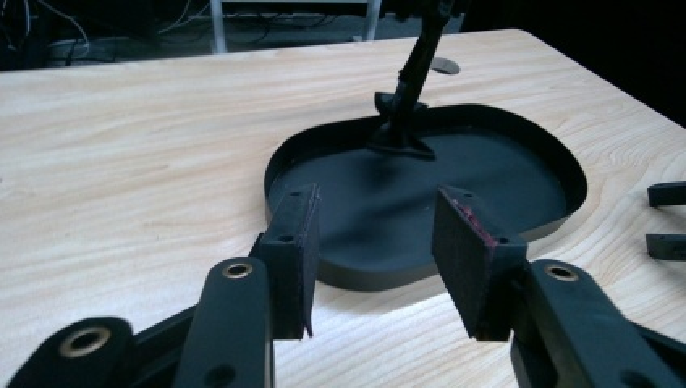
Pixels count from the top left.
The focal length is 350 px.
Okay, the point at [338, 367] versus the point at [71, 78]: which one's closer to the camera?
The point at [338, 367]
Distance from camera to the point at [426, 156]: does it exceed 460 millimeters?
Nope
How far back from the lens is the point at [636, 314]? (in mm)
266 millimeters
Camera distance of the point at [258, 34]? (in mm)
1838 millimeters
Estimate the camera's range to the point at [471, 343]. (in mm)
233 millimeters
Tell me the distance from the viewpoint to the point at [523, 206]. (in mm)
324 millimeters
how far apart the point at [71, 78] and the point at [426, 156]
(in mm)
365 millimeters
